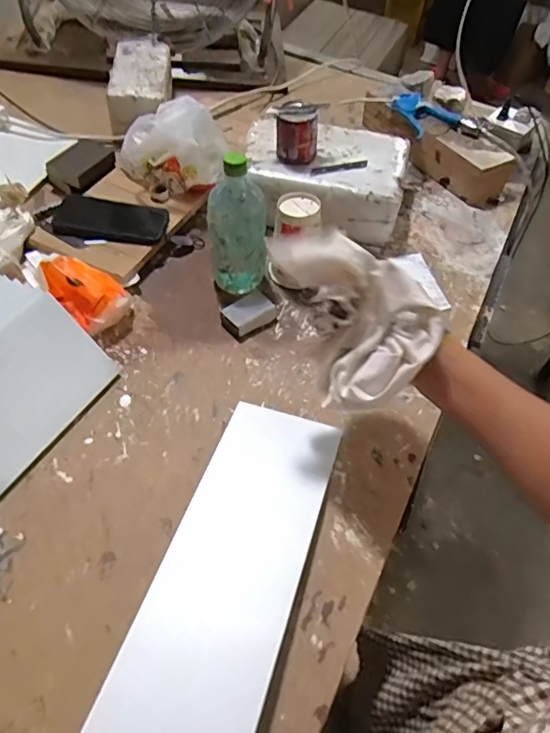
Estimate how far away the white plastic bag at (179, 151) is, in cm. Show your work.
Edge pixels: (121, 148), (228, 147)
Actual span ≈ 18.6 cm
Apparent span = √((228 - 121)² + (148 - 147)²) = 107 px
Focal length ≈ 530 px
Distance from the camera = focal length × actual span / apparent span = 530 × 18.6 / 107 = 92.1 cm
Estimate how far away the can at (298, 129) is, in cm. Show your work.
Edge pixels: (298, 101), (298, 165)
Actual span ≈ 10.3 cm
Apparent span = 165 - 101 = 64 px
Distance from the camera = focal length × actual span / apparent span = 530 × 10.3 / 64 = 85.3 cm
